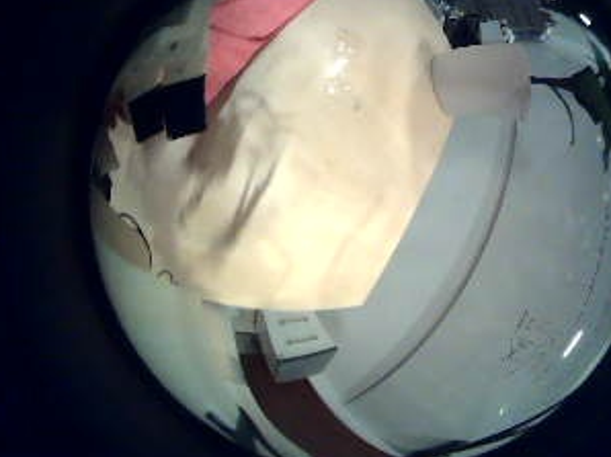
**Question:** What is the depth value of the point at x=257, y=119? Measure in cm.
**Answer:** 14.7 cm.

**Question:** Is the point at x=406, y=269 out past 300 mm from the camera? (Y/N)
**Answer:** Y.

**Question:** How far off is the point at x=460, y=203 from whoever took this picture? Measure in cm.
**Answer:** 45.5 cm.

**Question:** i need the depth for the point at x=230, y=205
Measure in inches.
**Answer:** 7.2 in.

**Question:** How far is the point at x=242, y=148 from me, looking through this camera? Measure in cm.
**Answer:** 15.8 cm.

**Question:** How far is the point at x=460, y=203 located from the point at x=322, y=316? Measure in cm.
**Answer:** 121.7 cm.

